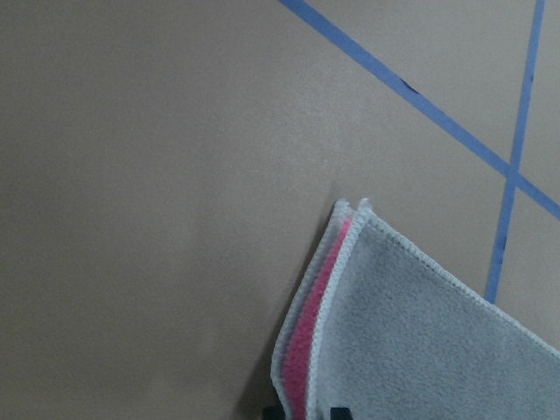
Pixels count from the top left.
> the depth at the surface at (x=402, y=202)?
1. 5.3 cm
2. 43.1 cm
3. 10.6 cm
4. 21.4 cm
4
> For this image, is the surface at (x=113, y=338) less than 8 cm away from the camera?
1. No
2. Yes
1
> How far off is the surface at (x=111, y=206) from whoever took this picture?
1. 9.8 cm
2. 14.9 cm
3. 22.7 cm
2
> Depth check: which is nearer the camera, the surface at (x=83, y=332) or the surface at (x=365, y=65)?
1. the surface at (x=365, y=65)
2. the surface at (x=83, y=332)
2
